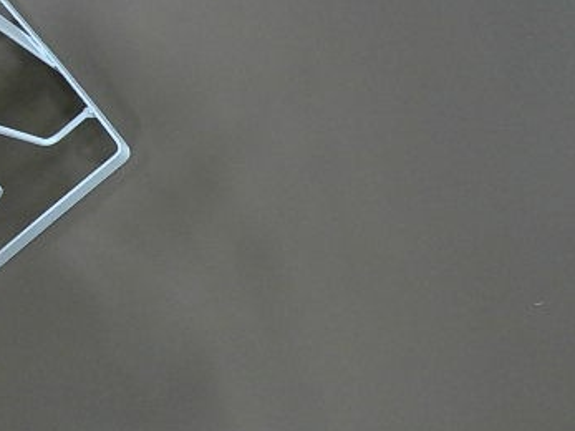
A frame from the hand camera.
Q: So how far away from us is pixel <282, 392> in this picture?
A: around 14.0 inches
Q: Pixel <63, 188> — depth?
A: around 14.8 inches
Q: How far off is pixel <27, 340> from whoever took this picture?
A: around 14.7 inches
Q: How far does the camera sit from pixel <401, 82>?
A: around 14.4 inches
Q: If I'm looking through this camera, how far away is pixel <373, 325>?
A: around 14.0 inches
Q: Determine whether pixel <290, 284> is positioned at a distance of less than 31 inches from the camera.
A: yes
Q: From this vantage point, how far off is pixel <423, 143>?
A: around 14.2 inches
